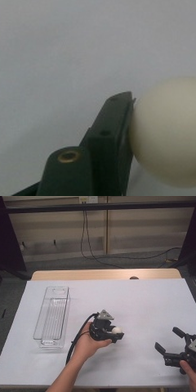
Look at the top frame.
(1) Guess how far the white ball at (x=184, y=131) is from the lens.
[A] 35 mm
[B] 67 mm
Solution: B
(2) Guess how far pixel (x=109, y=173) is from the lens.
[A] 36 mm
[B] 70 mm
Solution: B
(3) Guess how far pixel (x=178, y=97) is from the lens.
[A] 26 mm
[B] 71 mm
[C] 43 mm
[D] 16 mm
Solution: B
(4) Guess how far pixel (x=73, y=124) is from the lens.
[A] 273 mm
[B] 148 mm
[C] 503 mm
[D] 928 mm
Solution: B
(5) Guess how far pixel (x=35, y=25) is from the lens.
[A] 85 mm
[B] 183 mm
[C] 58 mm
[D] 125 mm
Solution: B
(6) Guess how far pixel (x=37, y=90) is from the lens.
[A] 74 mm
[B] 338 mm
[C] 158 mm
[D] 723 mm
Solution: C
